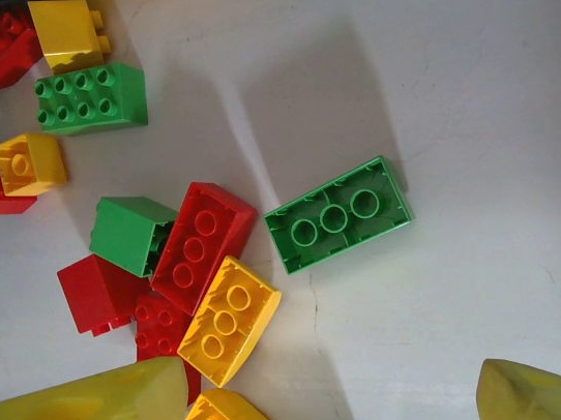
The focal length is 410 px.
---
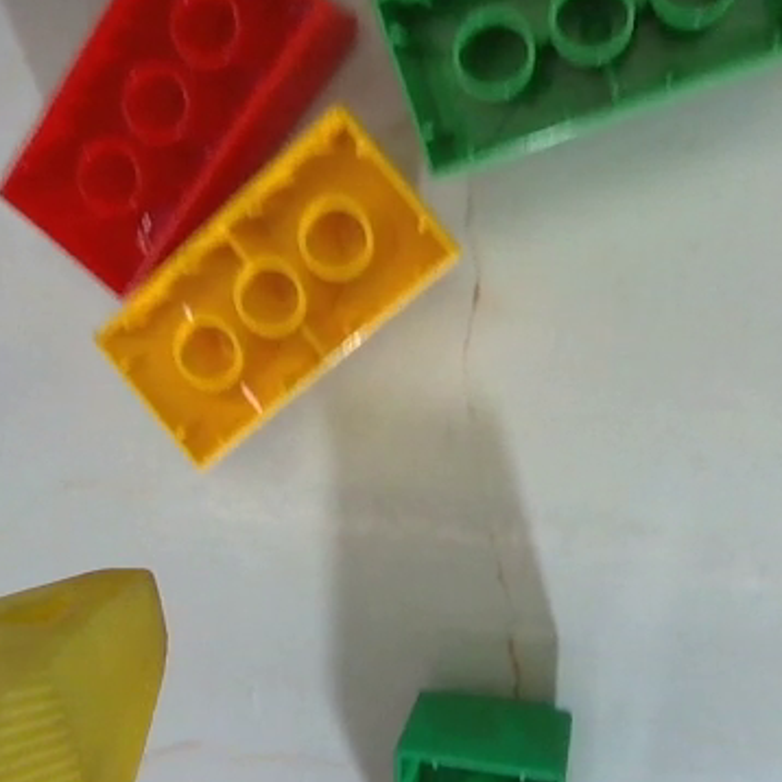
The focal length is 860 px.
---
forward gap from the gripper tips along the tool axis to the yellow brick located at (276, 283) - 67 millimeters
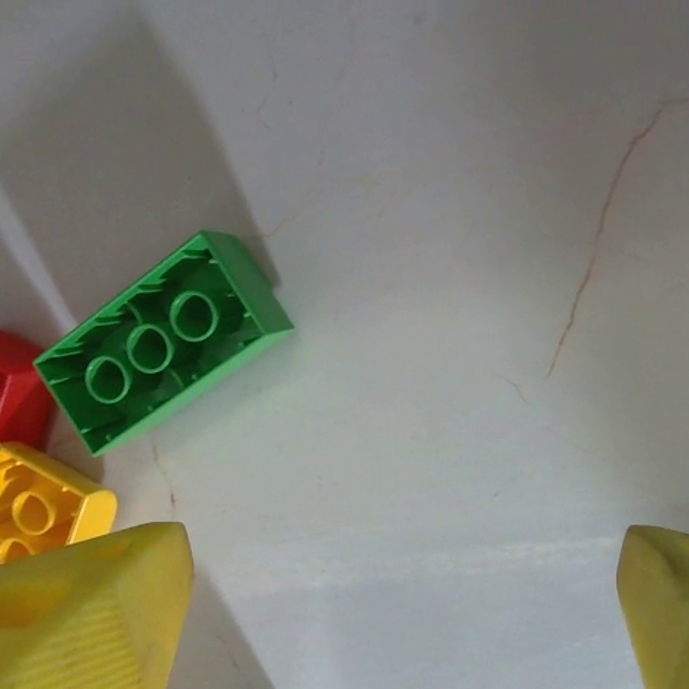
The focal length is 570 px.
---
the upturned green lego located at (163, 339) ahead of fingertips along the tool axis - 69 millimeters
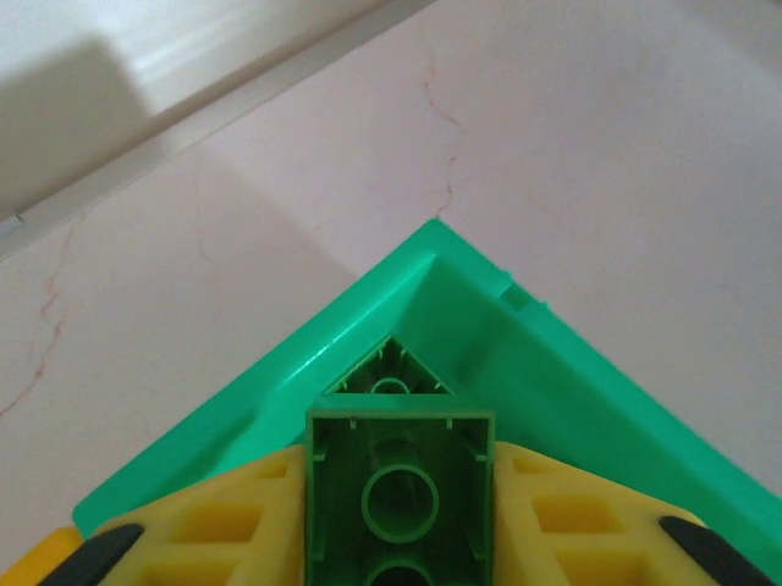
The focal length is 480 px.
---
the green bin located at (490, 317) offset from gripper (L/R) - Right: 27 millimeters
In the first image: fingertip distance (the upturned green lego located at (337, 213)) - 104 millimeters
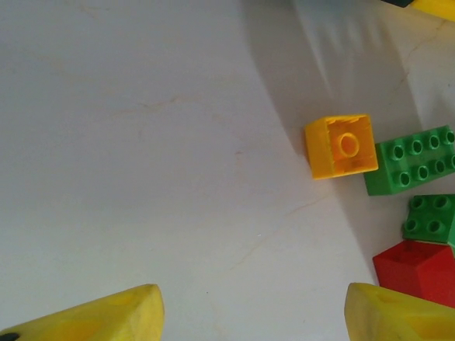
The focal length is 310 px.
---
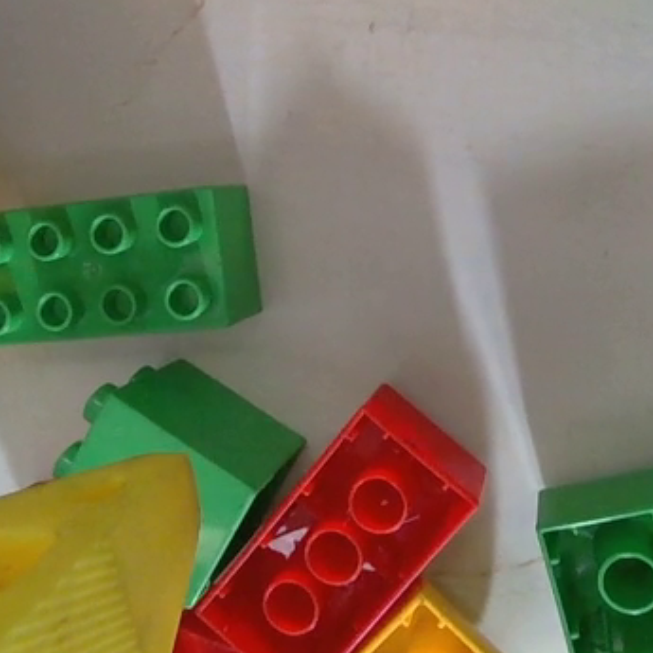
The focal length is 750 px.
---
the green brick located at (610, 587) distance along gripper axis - 33 millimeters
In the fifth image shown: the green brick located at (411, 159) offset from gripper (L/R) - Right: 98 millimeters
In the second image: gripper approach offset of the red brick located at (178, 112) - 78 millimeters
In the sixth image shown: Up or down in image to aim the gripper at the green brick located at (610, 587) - Down
